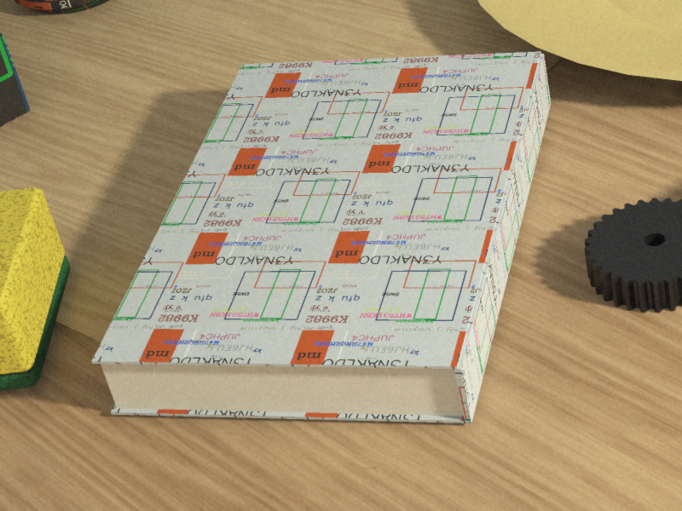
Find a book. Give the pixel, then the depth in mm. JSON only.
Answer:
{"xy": [337, 244], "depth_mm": 560}

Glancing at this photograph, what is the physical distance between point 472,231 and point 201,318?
0.303 feet

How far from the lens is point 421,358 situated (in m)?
0.507

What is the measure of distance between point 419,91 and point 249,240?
0.321 ft

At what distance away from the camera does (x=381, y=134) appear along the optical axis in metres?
0.607

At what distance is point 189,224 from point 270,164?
4.0cm

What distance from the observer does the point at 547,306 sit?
0.553m

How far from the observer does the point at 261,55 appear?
0.716 m

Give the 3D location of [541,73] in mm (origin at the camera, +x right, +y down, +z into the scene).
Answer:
(74, -67, 627)

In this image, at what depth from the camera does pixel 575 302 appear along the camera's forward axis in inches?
21.73

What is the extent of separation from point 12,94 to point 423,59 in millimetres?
180

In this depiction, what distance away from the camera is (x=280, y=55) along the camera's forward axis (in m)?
0.713

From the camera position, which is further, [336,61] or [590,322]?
[336,61]

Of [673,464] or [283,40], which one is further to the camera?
[283,40]

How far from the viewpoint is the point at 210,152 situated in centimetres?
62.0

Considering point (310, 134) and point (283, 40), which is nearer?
point (310, 134)

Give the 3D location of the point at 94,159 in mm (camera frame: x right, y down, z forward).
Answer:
(-98, -38, 676)

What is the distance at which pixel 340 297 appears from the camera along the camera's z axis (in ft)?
1.763
